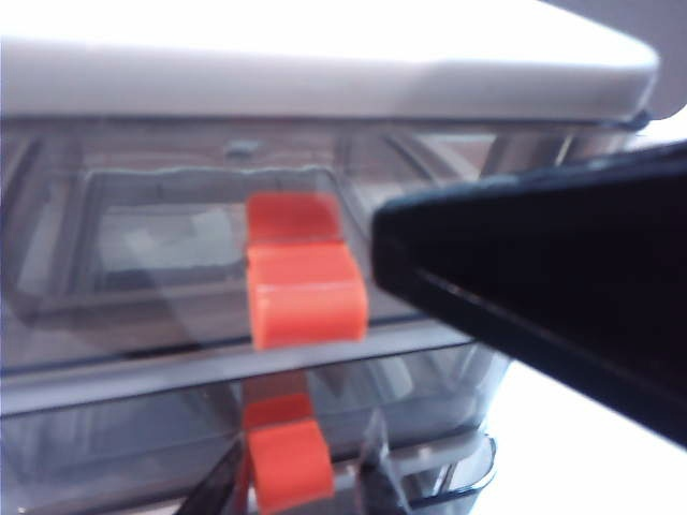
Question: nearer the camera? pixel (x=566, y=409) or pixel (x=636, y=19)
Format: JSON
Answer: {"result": "pixel (x=566, y=409)"}

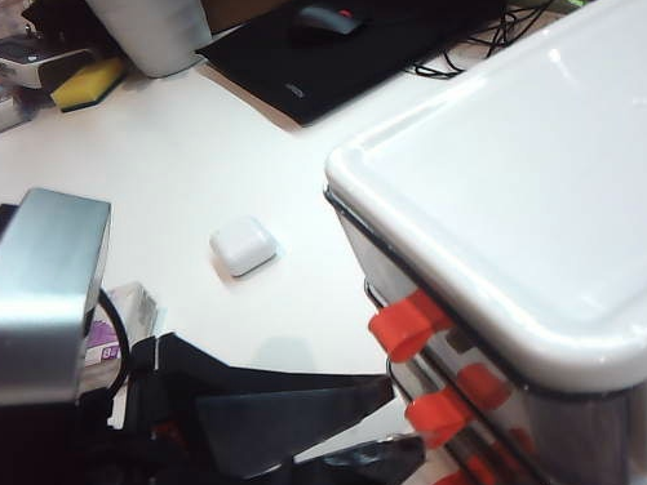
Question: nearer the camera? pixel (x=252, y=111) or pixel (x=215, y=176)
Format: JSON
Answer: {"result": "pixel (x=215, y=176)"}

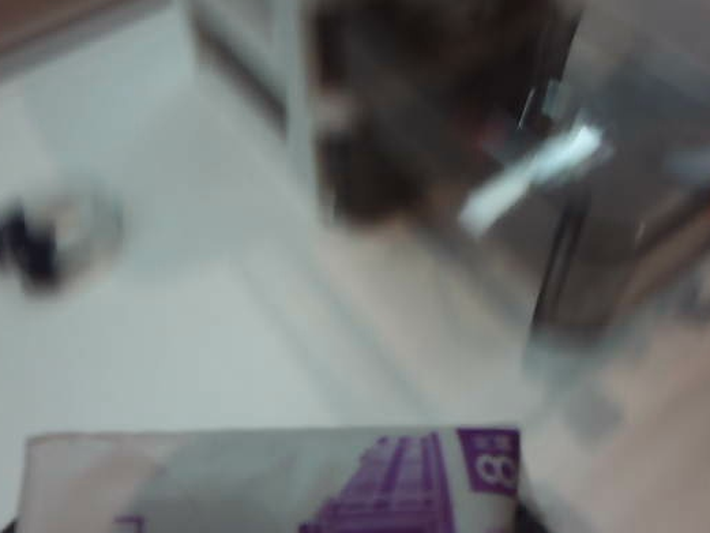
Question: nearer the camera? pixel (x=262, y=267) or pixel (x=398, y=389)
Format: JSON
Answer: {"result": "pixel (x=398, y=389)"}

